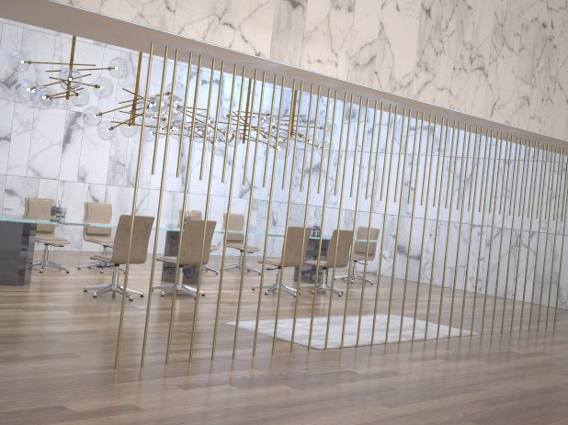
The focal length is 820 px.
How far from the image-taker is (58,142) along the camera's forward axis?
557 inches

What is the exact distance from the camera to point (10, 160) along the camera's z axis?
13534 millimetres

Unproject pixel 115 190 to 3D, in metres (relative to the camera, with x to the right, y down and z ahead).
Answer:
(-3.15, -0.41, 15.12)

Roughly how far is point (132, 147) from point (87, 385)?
1021cm

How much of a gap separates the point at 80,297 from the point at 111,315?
1.08 meters

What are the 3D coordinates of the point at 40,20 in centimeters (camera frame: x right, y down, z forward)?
(-178, -140, 585)

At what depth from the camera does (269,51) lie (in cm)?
653

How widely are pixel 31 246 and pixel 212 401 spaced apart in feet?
17.2

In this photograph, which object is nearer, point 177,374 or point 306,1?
point 177,374

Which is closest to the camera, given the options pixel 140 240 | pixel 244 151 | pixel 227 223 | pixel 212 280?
pixel 227 223

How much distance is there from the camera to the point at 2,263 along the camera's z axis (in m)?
9.63

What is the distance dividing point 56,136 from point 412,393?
956cm

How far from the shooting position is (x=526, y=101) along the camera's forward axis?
31.7 ft

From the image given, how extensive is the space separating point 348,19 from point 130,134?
5174 mm

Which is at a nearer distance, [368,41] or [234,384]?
[234,384]

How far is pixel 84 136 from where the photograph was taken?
47.6ft

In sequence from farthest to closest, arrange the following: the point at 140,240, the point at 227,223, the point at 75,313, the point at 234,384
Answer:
the point at 140,240, the point at 75,313, the point at 227,223, the point at 234,384

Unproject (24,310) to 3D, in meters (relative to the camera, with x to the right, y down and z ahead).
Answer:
(-2.58, 0.98, 8.07)

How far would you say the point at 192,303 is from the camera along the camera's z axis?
9.86 metres

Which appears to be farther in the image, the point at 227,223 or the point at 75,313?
the point at 75,313

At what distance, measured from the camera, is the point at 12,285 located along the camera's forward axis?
9.61 meters

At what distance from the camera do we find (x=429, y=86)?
820 centimetres

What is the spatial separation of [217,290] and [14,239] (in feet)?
9.72
